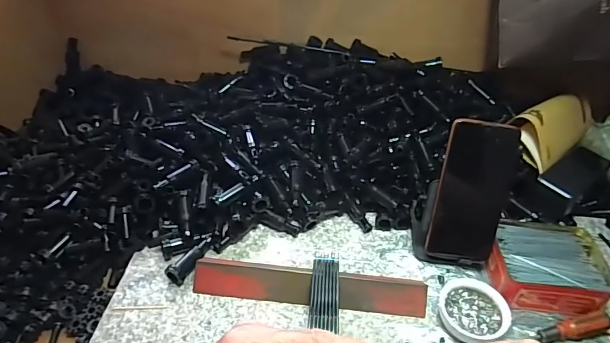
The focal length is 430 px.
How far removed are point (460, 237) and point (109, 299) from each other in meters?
0.690

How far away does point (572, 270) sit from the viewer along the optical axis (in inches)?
19.20

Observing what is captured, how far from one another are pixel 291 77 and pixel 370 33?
15.8 centimetres

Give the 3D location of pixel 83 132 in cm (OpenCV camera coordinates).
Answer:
(-30.9, -5.5, 61.0)

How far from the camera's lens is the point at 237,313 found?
468mm

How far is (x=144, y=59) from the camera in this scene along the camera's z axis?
787 millimetres

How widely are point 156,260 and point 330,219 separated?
229 millimetres

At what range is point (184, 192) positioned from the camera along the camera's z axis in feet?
1.812

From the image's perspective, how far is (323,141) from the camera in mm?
633

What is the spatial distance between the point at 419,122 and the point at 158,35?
1.565 ft

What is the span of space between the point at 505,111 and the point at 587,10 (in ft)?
0.584

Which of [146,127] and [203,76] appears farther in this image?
[203,76]

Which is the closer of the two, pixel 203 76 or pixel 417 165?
pixel 417 165

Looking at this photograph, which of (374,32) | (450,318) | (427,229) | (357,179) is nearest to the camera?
(450,318)

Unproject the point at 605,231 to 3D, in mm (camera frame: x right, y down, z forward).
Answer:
(426, 86, 588)

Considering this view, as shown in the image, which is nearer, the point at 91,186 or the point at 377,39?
the point at 91,186

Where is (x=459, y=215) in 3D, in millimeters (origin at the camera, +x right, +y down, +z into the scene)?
(331, 94, 904)

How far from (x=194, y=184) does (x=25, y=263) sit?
210mm

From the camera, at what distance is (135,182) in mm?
560

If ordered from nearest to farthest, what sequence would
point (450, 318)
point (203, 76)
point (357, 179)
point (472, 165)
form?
1. point (450, 318)
2. point (357, 179)
3. point (203, 76)
4. point (472, 165)

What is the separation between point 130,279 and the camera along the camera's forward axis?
19.74 inches

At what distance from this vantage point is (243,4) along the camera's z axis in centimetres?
70.8

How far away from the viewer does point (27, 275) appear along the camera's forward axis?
49.9cm
